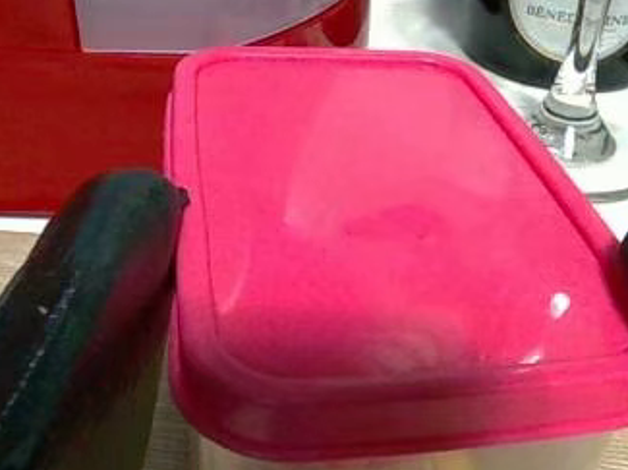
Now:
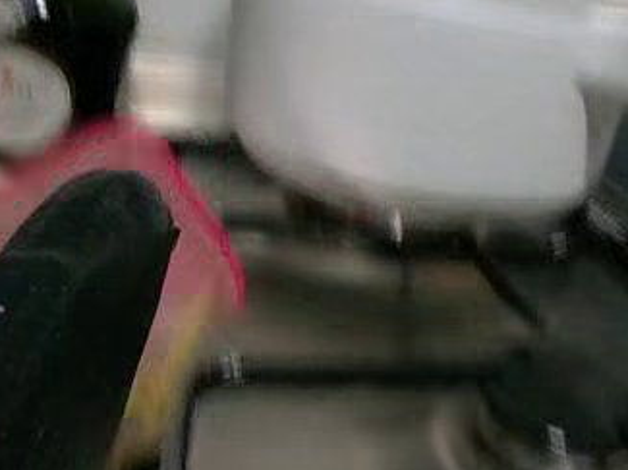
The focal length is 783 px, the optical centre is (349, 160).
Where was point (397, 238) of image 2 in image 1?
out of view
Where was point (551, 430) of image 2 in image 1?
out of view
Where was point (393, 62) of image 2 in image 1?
out of view
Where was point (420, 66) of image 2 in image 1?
out of view
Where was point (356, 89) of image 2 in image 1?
out of view
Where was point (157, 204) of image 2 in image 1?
on the gripper
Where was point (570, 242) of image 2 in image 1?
out of view
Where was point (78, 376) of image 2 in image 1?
on the gripper
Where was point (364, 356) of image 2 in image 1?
out of view
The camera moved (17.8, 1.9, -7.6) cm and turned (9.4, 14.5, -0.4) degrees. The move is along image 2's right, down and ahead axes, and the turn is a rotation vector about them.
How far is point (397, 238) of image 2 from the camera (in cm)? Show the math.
In image 1: out of view, so can't triangulate
Depth ≈ 34.5 cm
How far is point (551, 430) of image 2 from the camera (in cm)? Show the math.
In image 1: out of view, so can't triangulate
Depth ≈ 21.1 cm
